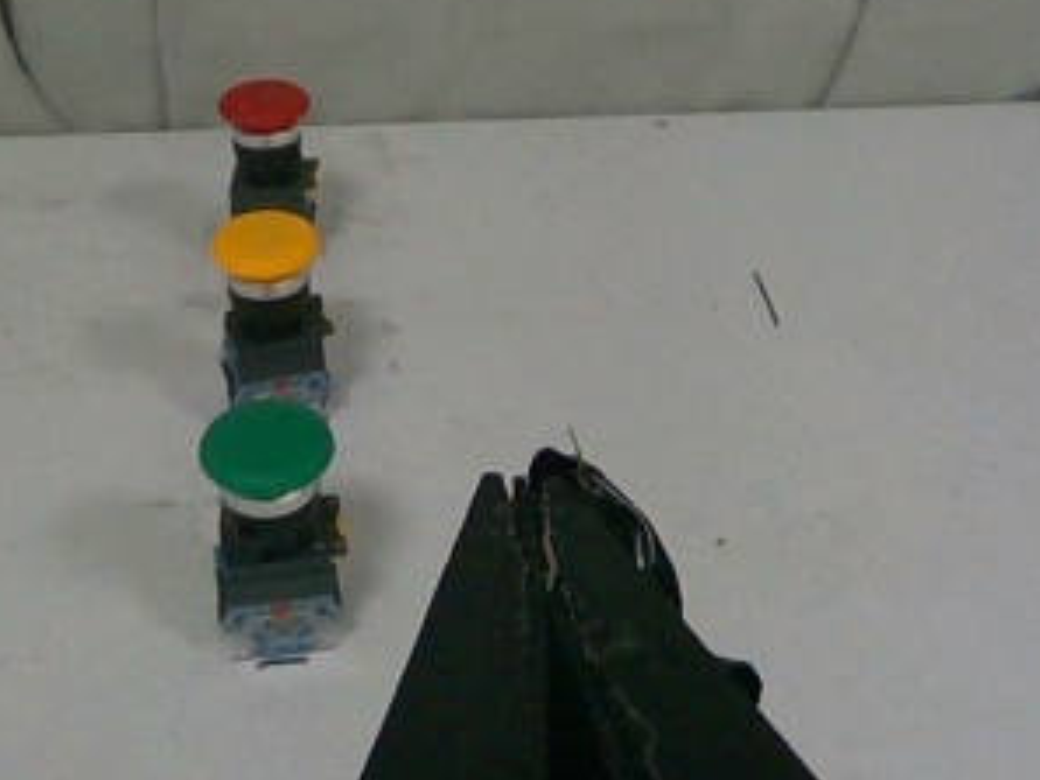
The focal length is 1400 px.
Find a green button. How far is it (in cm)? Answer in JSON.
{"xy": [264, 449], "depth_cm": 38.5}
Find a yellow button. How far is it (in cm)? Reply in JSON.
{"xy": [264, 243], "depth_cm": 47.8}
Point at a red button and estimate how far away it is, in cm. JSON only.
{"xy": [264, 103], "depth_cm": 57.3}
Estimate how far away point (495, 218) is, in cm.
62.7
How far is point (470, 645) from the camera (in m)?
0.079
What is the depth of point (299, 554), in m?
0.398
